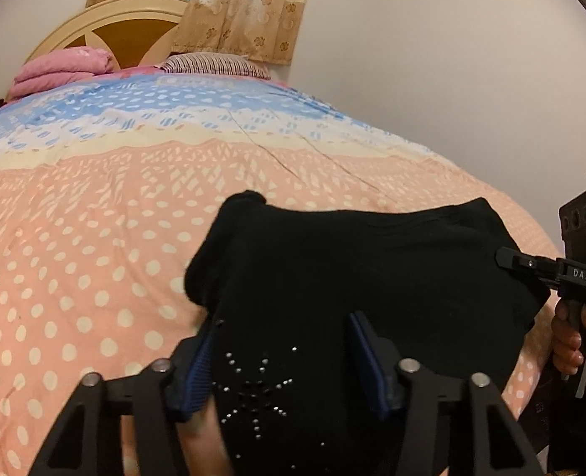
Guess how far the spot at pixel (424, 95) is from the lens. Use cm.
117.8
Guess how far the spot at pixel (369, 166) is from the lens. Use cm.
40.9
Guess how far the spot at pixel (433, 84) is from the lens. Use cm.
111.1
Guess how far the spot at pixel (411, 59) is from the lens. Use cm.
115.6
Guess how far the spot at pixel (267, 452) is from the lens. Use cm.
7.1
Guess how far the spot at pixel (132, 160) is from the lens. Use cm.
25.1
